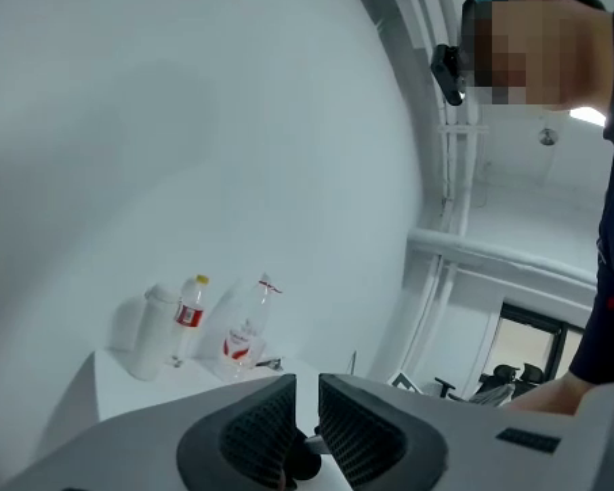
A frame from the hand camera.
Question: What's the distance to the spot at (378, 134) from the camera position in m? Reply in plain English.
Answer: The z-distance from the camera to the spot at (378, 134) is 1.17 m.

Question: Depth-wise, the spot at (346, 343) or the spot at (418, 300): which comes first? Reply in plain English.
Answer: Checking the spot at (346, 343) against the spot at (418, 300), the one with less depth is the spot at (346, 343).

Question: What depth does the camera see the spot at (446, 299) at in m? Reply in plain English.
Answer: From the lens, the spot at (446, 299) is about 1.91 m away.

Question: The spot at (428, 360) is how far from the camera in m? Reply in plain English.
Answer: The camera sees the spot at (428, 360) at a depth of 1.82 m.

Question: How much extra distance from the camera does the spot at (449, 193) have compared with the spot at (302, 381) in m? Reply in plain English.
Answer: The difference in camera distance, the spot at (449, 193) minus the spot at (302, 381), is 1.54 m.

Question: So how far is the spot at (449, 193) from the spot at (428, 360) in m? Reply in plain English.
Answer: Straight-line distance, the spot at (449, 193) to the spot at (428, 360): 1.98 m.

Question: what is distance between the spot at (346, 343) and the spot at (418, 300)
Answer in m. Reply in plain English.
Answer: Measured point to point, the spot at (346, 343) and the spot at (418, 300) are 1.33 m apart.

